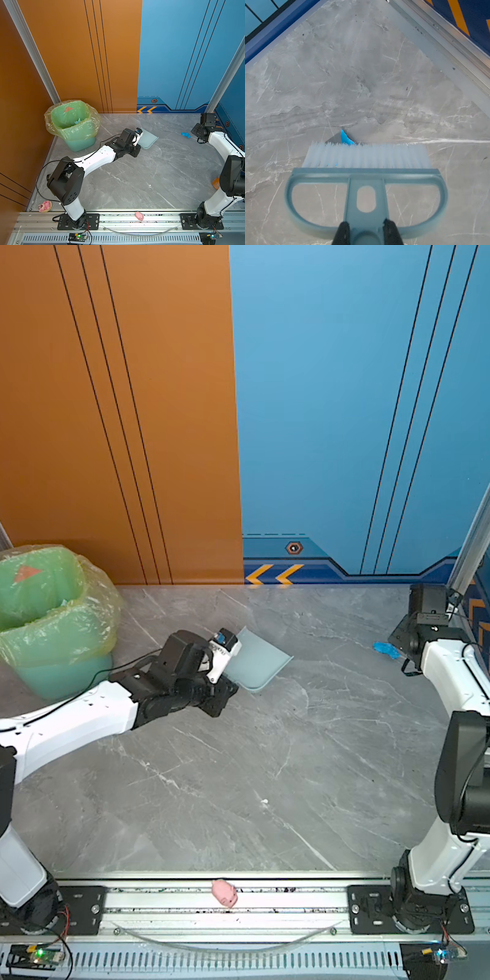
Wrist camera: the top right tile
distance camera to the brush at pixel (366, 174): 0.118 meters
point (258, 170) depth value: 0.272 meters
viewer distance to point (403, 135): 0.240 meters
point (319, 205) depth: 0.242 meters
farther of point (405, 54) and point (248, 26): point (248, 26)
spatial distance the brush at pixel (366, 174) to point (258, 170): 0.222 meters
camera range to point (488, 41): 0.278 meters
